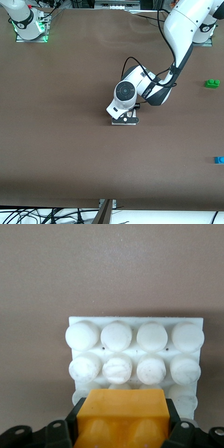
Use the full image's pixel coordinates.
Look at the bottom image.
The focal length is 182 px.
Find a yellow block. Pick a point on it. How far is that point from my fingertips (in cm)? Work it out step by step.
Where the fingertips would meet: at (126, 406), depth ≈ 16.4 cm
Yellow block: at (122, 413), depth ≈ 12.1 cm
Ahead = object depth − fingertip depth = 12.1 − 16.4 = -4.3 cm
Right of the fingertips ≈ 0.0 cm
Down from the fingertips ≈ -1.1 cm
Straight-line distance = √(ahead² + right² + down²) = √((-4.3)² + 0.0² + (-1.1)²) = 4.4 cm
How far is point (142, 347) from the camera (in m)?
0.16
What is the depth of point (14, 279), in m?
0.17
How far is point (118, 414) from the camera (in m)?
0.12
